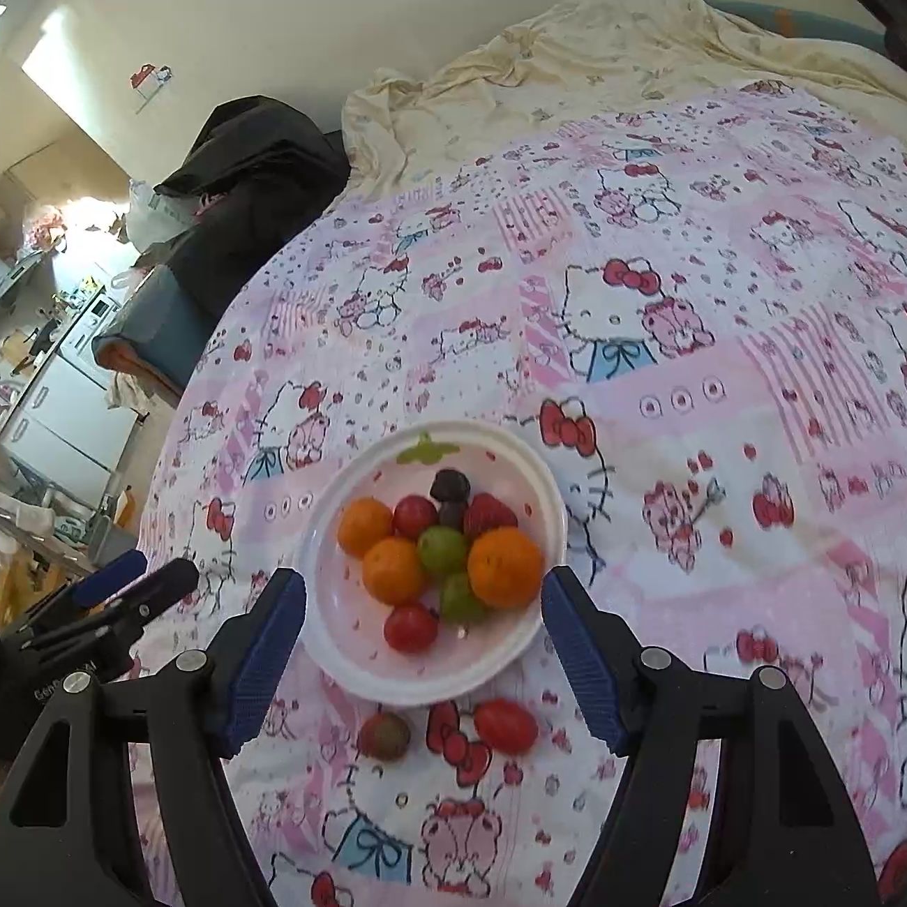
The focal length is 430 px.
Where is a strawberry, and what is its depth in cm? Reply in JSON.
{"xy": [490, 515], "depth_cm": 25.4}
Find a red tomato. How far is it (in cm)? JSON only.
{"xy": [506, 726], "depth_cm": 18.8}
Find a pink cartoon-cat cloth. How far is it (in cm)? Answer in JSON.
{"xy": [685, 335], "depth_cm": 24.9}
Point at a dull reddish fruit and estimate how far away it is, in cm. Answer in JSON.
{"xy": [384, 735], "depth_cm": 21.2}
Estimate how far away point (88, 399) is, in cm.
206.1
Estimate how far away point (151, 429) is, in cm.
224.1
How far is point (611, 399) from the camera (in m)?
0.259
